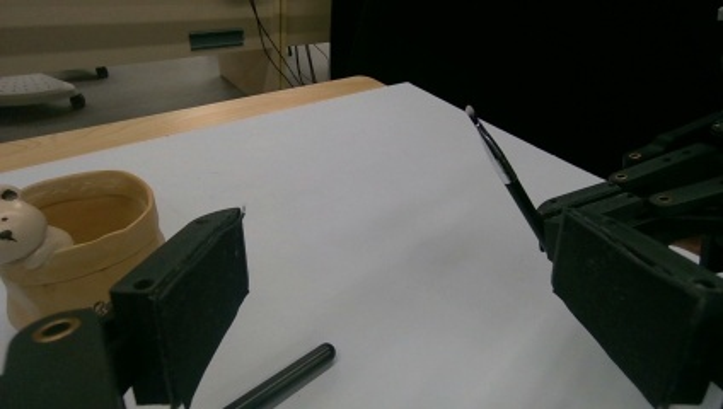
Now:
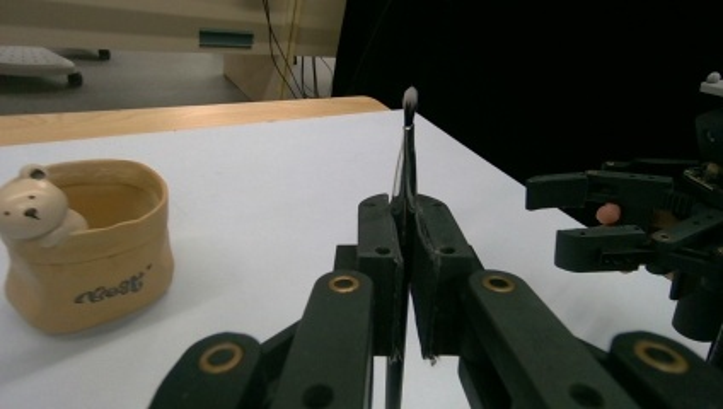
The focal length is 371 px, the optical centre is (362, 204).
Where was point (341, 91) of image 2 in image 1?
[338, 74]
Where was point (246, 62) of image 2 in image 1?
[240, 59]
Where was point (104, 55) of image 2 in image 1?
[102, 73]
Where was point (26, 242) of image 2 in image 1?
[10, 266]
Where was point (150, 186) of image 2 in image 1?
[137, 193]
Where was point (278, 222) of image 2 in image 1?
[280, 214]
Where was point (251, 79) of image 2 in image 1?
[248, 76]
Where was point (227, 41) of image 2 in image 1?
[218, 41]
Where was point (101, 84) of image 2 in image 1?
[103, 102]
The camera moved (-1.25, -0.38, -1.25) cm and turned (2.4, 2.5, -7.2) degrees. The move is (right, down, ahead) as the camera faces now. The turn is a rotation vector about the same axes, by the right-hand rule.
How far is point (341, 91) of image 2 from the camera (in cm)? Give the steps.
Match in image 1: (338, 74)
Lens distortion: small
With the camera's turn undone = (338, 74) rotated by (-2.4, -2.5, 7.2) degrees = (338, 88)
Shift in x = 338 - 341 = -3 px, too small to triangulate
Estimated depth ~ 154.8 cm
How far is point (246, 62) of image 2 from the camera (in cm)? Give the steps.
Match in image 1: (240, 59)
Lens distortion: small
With the camera's turn undone = (240, 59) rotated by (-2.4, -2.5, 7.2) degrees = (242, 60)
Shift in x = 242 - 246 = -4 px, too small to triangulate
Estimated depth ~ 185.2 cm
